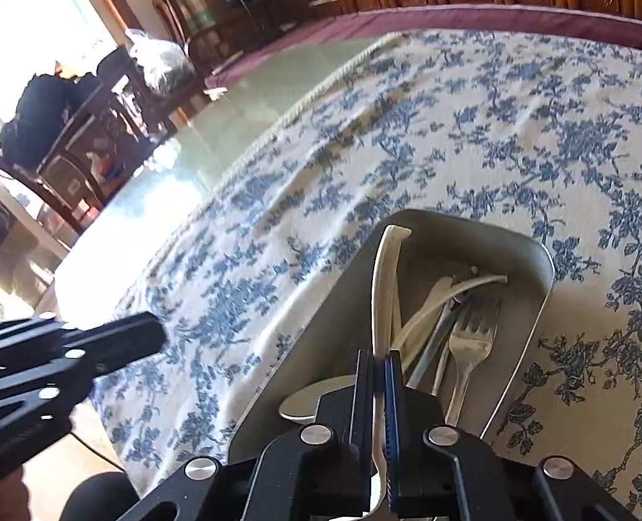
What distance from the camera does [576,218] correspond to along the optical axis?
0.770ft

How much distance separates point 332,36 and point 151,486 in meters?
1.365

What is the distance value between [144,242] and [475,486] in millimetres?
546

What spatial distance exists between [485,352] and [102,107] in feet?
4.131

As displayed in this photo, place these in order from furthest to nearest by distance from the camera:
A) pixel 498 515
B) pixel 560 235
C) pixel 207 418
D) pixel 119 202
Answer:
pixel 119 202 > pixel 207 418 > pixel 560 235 > pixel 498 515

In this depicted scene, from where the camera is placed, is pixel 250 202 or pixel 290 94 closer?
pixel 250 202

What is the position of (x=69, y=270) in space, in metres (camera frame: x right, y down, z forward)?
(-0.515, 0.016, 0.621)

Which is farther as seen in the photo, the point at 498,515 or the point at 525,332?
the point at 525,332

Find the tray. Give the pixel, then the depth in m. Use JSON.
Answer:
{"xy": [536, 252], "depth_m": 0.185}

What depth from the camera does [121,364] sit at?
148mm

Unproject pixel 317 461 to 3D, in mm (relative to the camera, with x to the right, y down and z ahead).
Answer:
(-2, 44, 73)

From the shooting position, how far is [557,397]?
6.79 inches

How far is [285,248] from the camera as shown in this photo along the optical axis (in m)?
0.352

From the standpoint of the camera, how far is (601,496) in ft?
0.149

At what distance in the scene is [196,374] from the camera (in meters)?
0.307

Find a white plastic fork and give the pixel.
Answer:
(384, 276)

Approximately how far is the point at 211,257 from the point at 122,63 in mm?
1077

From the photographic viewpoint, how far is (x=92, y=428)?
0.335 meters

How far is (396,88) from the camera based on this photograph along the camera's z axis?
46.3 centimetres
